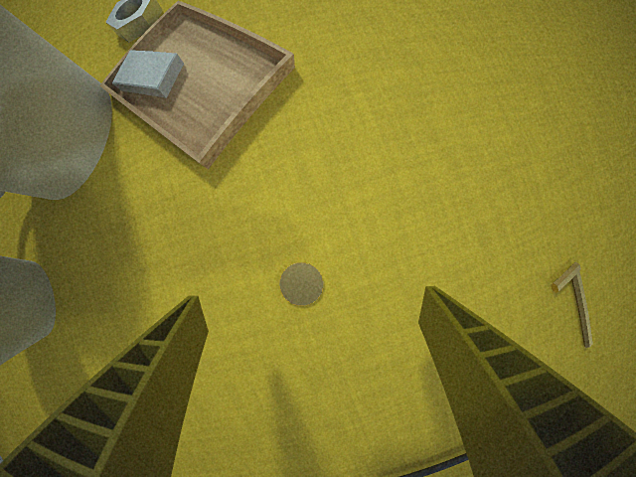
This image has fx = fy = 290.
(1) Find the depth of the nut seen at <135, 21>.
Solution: 12 cm.
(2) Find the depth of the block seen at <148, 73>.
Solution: 12 cm.
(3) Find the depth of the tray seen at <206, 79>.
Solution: 13 cm.
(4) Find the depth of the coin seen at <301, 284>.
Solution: 14 cm.
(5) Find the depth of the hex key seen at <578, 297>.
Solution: 14 cm.
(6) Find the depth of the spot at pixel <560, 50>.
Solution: 14 cm.
